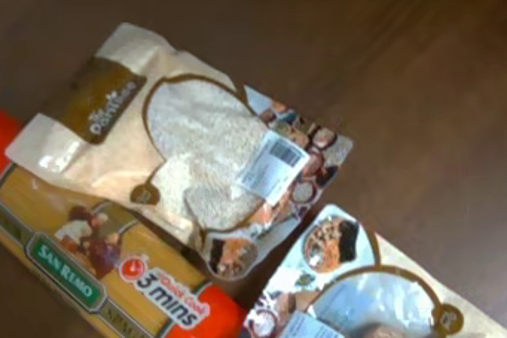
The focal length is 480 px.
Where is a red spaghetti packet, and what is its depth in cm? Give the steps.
Position in the image: (149, 301)
Edge pixels: (66, 301), (137, 222)
Span in the image = sqrt((137 - 66)**2 + (301 - 222)**2) = 106 px
Real span ~ 8.1 cm
Depth = focal length * real span / span in the image = 480 * 8.1 / 106 = 36.7 cm
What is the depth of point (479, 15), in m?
0.383
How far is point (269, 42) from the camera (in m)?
0.405
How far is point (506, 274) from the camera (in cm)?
35.6
